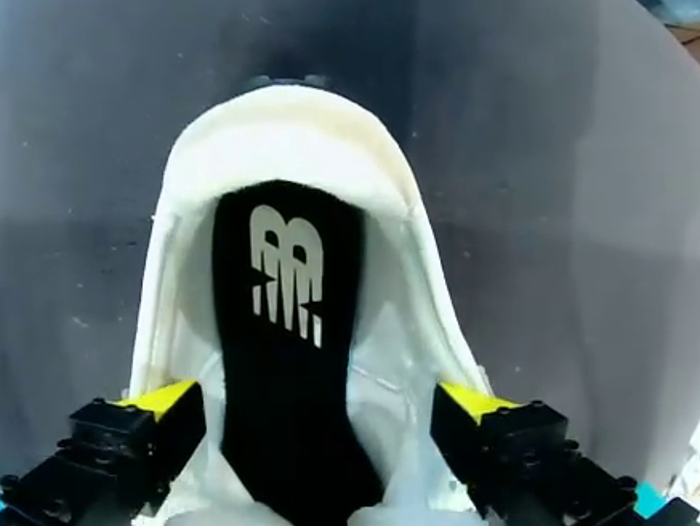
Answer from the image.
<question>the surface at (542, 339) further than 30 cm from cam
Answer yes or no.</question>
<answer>No</answer>
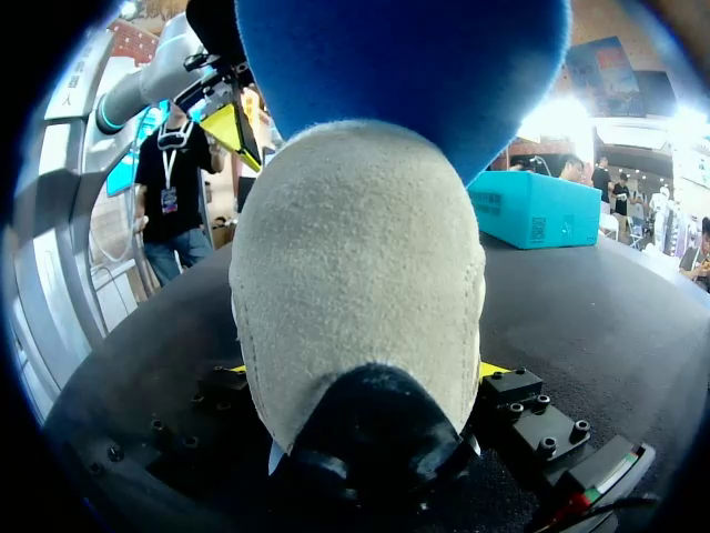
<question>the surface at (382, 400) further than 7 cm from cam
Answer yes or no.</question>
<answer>No</answer>
